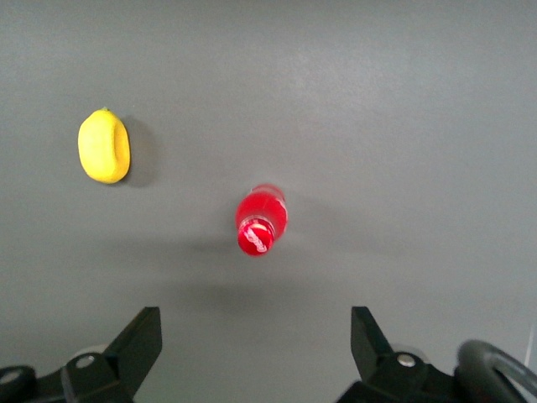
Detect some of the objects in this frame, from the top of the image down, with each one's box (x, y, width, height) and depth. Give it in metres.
- yellow lemon: [78, 108, 52, 76]; 0.362 m
- red bottle: [235, 184, 53, 72]; 0.239 m

